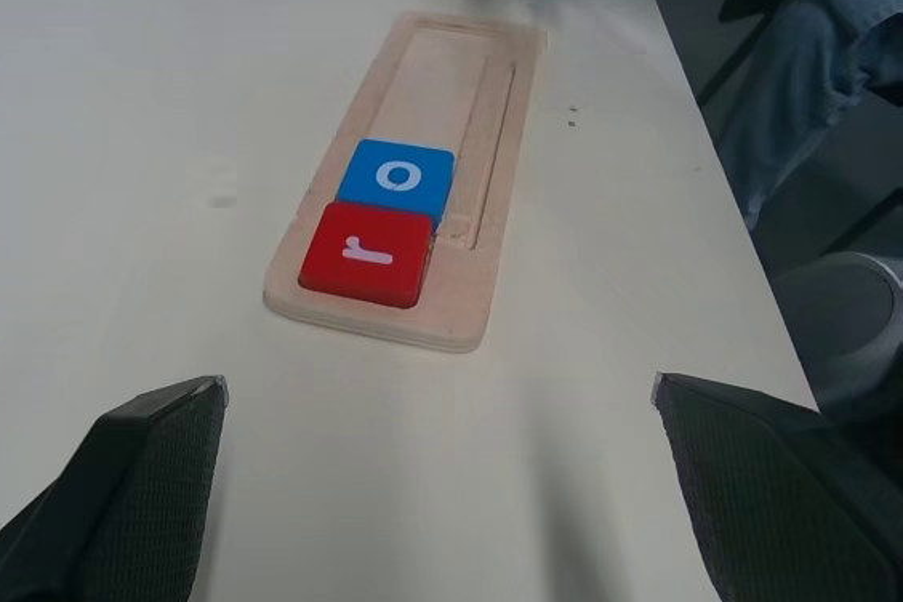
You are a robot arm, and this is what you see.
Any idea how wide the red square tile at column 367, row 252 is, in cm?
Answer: 3.1 cm
